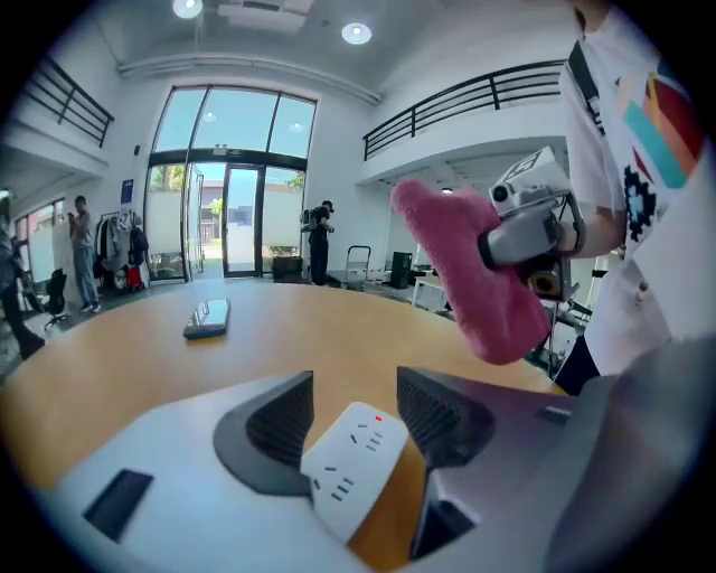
Q1. Along the viewing direction, how far away is the surface at (304, 170)?
A1. 11.1 feet

Q2. Where along the depth axis is the surface at (317, 401), counting from the camera?
A2. 0.5 feet

Q3. Determine the distance from the surface at (354, 168) to the surface at (304, 170).
A3. 4.0 feet

Q4. Taking depth into account, what's the distance between the surface at (222, 217) and the surface at (355, 287)?
A4. 10.8 feet

Q5. closer one? the surface at (299, 404) / the surface at (222, 217)
A5. the surface at (299, 404)

Q6. What's the distance from my viewpoint to the surface at (347, 386)?
A6. 0.6 feet

